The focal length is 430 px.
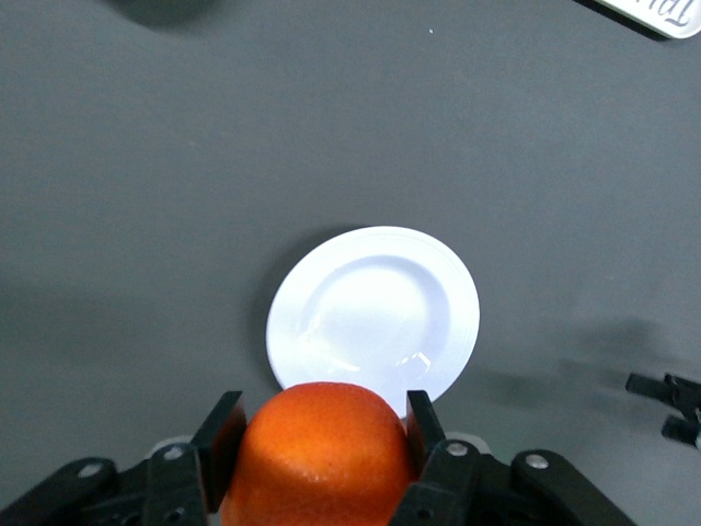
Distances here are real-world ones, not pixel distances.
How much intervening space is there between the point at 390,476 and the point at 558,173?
0.427 meters

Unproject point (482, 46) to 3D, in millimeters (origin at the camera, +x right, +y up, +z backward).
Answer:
(123, 211, -403)

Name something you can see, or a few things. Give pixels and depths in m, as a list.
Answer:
- orange (323,455): 0.123 m
- plate (372,312): 0.454 m

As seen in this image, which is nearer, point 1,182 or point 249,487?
point 249,487

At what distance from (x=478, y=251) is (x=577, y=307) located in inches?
6.35

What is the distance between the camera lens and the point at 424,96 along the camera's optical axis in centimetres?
40.6

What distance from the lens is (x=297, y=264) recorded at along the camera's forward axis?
1.300ft

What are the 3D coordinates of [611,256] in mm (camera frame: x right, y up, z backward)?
(310, 13, -506)

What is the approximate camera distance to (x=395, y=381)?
1.558ft

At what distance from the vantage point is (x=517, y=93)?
0.424m

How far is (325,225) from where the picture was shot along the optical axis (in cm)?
42.4

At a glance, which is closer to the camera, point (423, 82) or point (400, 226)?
point (423, 82)

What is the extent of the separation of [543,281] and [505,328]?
0.233ft

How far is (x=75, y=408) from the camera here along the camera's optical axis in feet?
1.401

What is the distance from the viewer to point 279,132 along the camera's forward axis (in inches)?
15.33

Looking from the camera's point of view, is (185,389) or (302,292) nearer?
(302,292)

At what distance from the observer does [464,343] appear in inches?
18.25

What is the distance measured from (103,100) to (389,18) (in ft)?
0.846
